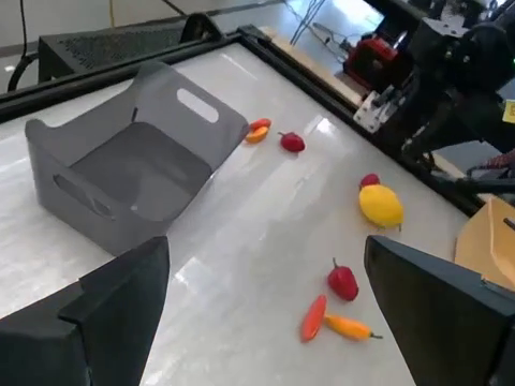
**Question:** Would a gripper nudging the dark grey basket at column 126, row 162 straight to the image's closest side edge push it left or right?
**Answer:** Left

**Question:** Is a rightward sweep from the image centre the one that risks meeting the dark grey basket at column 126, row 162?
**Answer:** No

